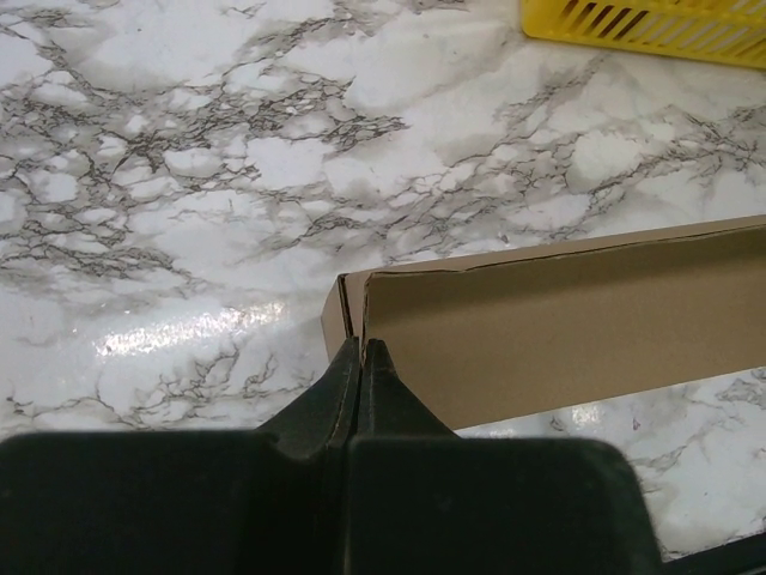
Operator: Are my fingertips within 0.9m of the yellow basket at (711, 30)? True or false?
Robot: True.
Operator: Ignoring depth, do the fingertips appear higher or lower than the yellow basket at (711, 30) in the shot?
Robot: Lower.
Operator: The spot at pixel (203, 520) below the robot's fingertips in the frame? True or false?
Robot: True.
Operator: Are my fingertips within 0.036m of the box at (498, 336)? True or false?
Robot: False.
